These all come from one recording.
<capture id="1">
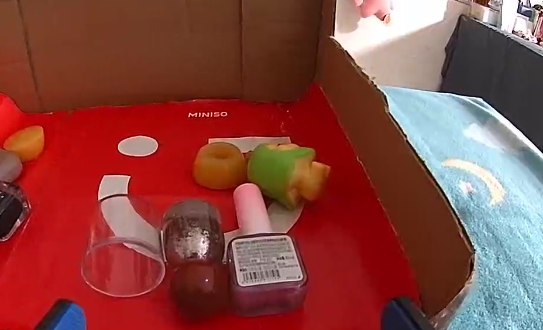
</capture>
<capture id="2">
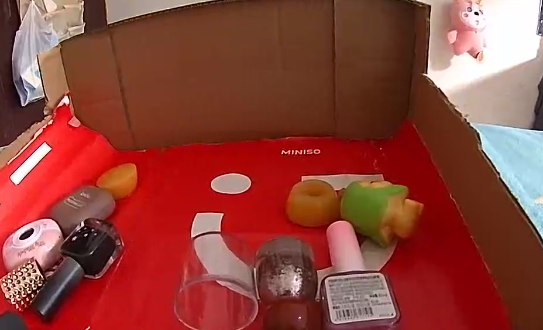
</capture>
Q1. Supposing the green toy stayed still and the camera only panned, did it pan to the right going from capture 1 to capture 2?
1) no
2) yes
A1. 1)

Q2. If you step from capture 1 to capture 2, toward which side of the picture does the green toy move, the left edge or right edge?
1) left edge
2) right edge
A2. 2)

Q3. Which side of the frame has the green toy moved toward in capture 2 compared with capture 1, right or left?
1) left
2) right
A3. 2)

